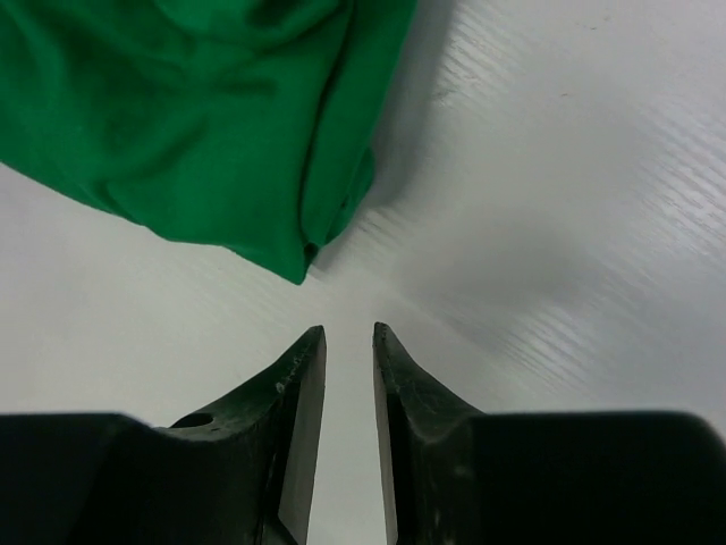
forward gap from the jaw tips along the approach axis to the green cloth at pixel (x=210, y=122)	4.2 cm
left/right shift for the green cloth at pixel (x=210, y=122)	Left: 4.2 cm
